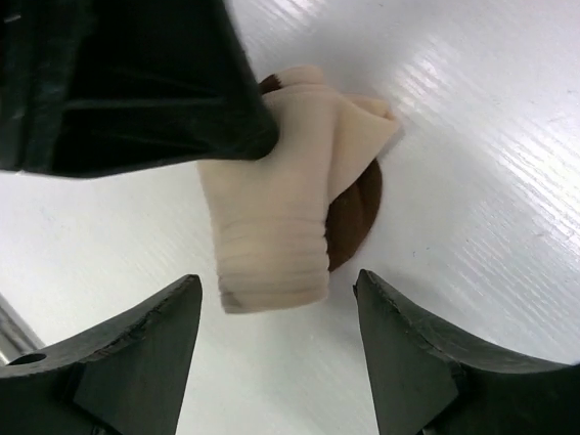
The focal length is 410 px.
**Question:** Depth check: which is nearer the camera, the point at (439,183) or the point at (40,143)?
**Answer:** the point at (40,143)

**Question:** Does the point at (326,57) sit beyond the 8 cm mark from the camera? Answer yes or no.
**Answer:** yes

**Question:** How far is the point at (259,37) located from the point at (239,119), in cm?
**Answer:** 7.2 cm

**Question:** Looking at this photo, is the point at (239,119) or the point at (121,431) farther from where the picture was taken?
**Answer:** the point at (239,119)

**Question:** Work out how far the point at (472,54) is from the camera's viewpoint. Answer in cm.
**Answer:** 15.0 cm

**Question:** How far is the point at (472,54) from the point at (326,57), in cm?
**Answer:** 5.6 cm

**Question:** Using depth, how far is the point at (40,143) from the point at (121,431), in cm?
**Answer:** 6.6 cm

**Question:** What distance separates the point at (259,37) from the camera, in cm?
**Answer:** 18.0 cm

